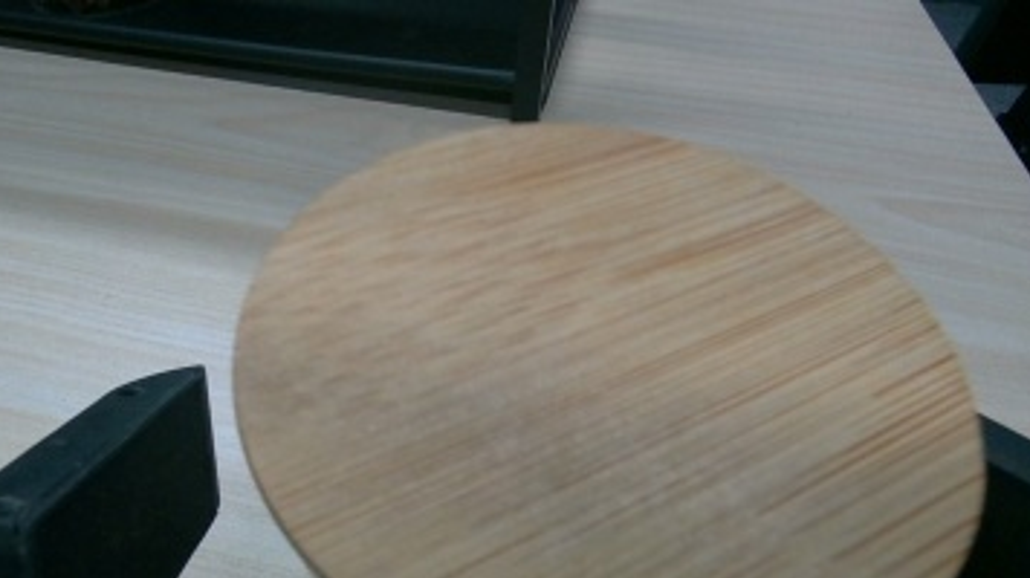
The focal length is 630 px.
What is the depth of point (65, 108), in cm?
24.7
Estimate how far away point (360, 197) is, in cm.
6.9
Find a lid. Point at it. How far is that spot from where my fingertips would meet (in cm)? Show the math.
Where the fingertips would meet: pixel (508, 382), depth ~ 11.2 cm
Lid: pixel (600, 406), depth ~ 5.2 cm
Forward = object depth - fingertip depth = 5.2 - 11.2 = -6.0 cm
Right of the fingertips ~ 0.3 cm
Down from the fingertips ~ -0.2 cm
Straight-line distance = sqrt(forward**2 + right**2 + down**2) = sqrt((-6.0)**2 + 0.3**2 + (-0.2)**2) = 6.0 cm
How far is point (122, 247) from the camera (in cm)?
19.4
